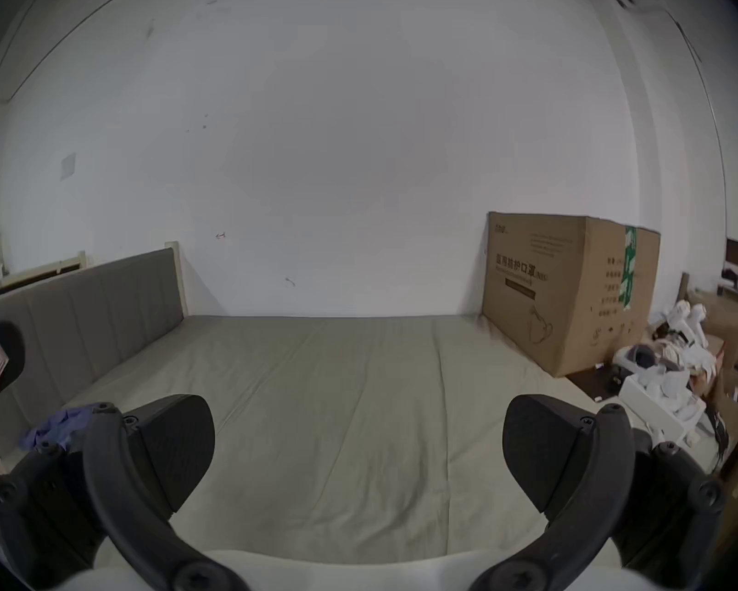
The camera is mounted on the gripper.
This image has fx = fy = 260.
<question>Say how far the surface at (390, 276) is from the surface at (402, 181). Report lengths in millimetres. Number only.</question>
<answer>424</answer>
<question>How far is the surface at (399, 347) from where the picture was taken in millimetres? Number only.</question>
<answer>917</answer>
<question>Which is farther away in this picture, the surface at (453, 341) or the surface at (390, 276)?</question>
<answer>surface at (390, 276)</answer>
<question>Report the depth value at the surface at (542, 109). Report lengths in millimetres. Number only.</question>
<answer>940</answer>
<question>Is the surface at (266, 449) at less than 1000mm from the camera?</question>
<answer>Yes.</answer>
